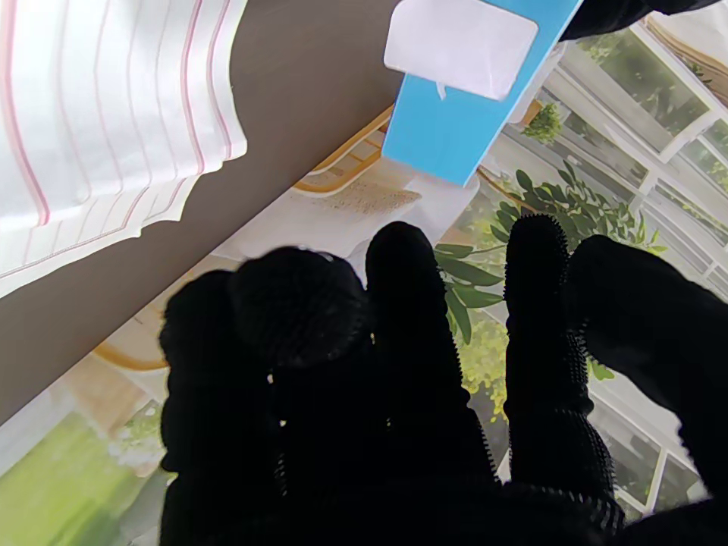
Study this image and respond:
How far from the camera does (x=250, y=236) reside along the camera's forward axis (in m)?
0.556

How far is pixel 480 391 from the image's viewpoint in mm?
496

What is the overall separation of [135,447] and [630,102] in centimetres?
107.5

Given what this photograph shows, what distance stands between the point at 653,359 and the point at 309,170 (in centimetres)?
59.5

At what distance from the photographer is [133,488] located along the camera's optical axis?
0.435 m

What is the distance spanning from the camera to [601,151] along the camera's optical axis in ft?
2.514

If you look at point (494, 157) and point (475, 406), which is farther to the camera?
point (494, 157)

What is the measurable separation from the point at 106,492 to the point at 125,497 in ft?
0.060

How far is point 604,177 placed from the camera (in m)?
0.729

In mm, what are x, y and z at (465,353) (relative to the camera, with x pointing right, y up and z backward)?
(131, -101, -514)

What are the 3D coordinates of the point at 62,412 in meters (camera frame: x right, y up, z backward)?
(-0.297, -0.139, -0.456)

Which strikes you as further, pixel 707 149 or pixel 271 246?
pixel 707 149

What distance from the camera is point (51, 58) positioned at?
185 millimetres

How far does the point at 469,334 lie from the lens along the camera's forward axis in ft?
1.721

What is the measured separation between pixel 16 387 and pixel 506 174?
26.38 inches

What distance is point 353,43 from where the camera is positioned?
1.366 ft

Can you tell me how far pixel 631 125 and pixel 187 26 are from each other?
91.2 centimetres

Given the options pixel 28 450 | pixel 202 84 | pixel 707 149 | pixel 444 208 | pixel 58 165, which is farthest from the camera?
pixel 707 149

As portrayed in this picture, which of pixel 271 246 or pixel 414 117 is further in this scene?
pixel 271 246

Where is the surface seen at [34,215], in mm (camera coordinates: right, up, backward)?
(-136, 24, -192)

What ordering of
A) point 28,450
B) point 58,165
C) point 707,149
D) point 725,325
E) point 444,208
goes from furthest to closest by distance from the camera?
point 707,149
point 444,208
point 28,450
point 58,165
point 725,325

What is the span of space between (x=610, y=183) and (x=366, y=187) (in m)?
0.472

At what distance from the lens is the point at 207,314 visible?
0.277ft
